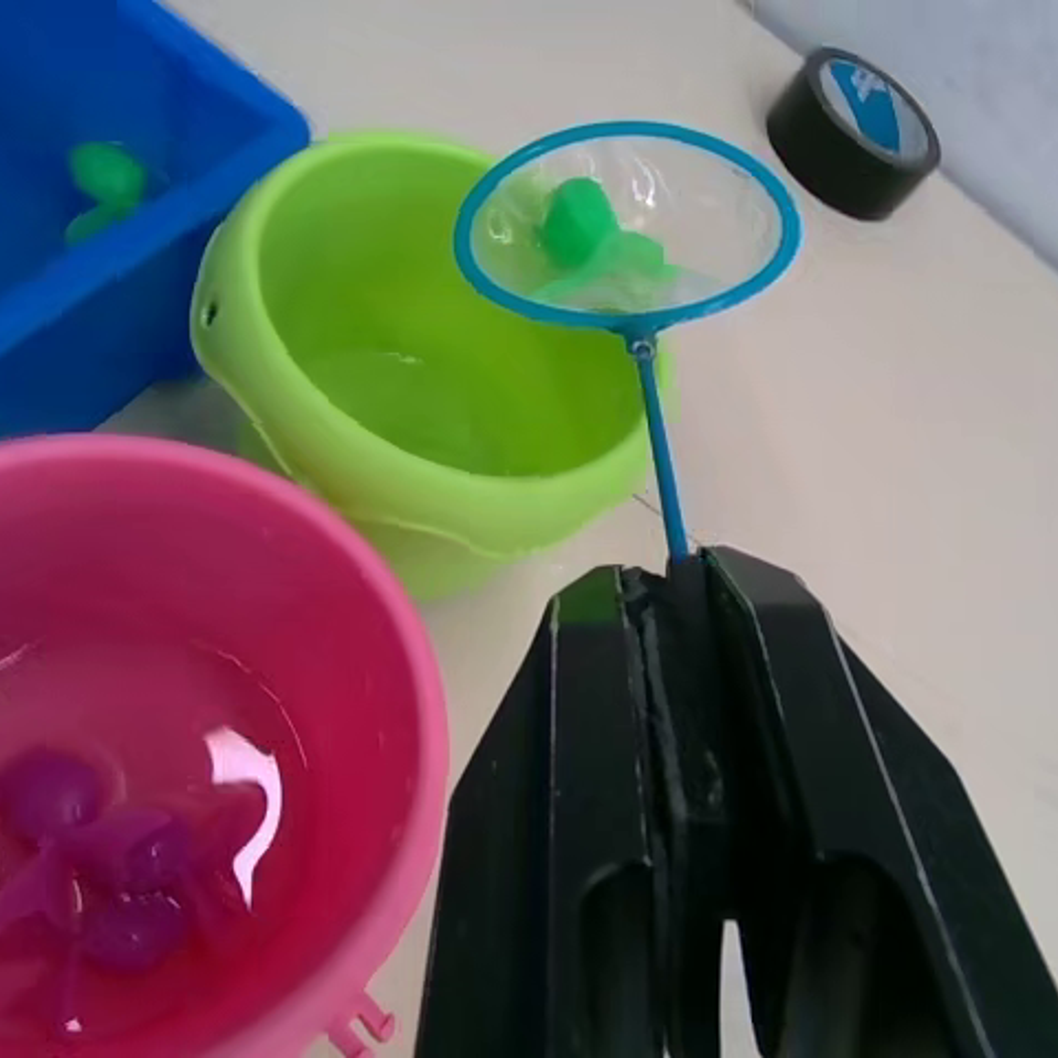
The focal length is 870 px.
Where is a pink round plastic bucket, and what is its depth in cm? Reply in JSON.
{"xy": [148, 730], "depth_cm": 20.1}
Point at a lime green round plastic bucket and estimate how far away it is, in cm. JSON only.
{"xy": [426, 375], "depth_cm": 28.0}
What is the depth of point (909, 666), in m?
0.34
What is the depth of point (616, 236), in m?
0.19
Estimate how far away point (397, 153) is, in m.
0.22
